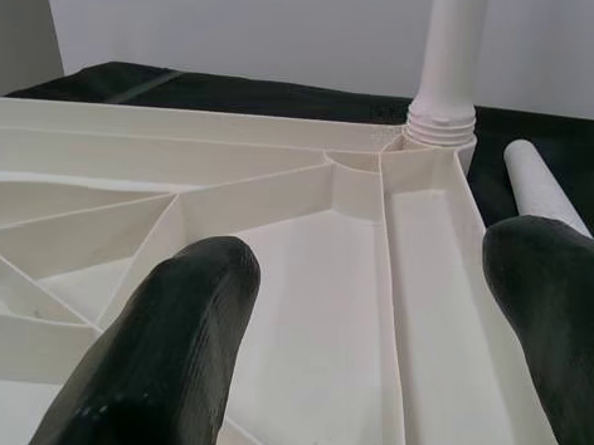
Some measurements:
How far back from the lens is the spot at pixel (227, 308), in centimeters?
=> 8.2
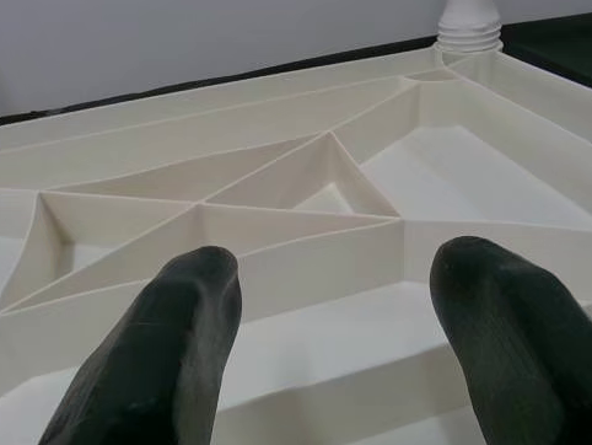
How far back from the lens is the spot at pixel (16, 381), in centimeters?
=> 18.6
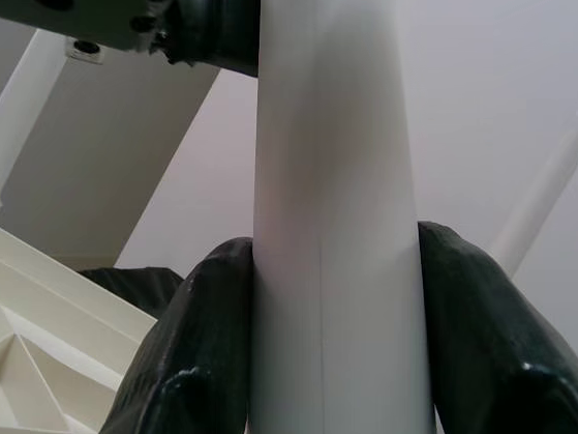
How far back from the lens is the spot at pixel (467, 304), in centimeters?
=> 6.6
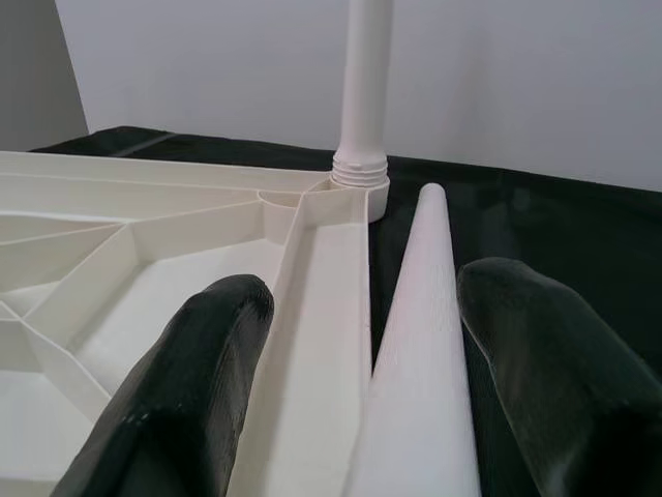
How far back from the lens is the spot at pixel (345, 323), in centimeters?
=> 22.2
